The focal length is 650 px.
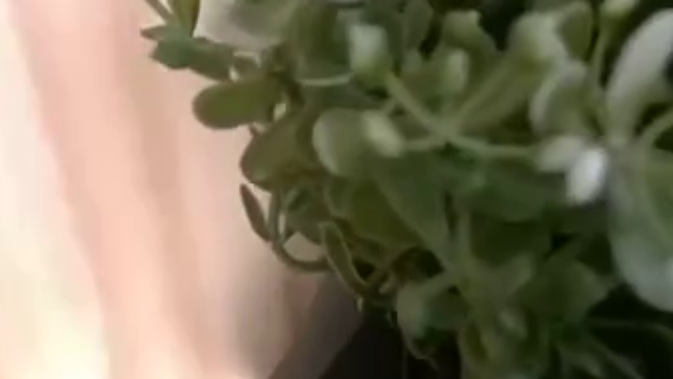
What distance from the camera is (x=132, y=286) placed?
181 mm

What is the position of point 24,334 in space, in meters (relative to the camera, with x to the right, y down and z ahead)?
(-0.088, 0.041, 0.182)

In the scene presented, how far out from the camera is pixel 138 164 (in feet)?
0.55

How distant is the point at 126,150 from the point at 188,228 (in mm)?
26

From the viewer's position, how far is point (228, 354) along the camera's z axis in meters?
0.19

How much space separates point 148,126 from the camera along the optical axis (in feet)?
0.54

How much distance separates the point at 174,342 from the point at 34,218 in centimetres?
5.3

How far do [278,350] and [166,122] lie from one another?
0.08m

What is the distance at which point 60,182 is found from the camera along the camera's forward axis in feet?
0.55

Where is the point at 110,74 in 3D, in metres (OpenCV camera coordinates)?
(-0.054, -0.027, 0.159)

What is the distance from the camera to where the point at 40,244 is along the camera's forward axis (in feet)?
0.56

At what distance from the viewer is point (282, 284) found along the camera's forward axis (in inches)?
7.36

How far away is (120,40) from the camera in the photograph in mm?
156

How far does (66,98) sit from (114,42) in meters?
0.02
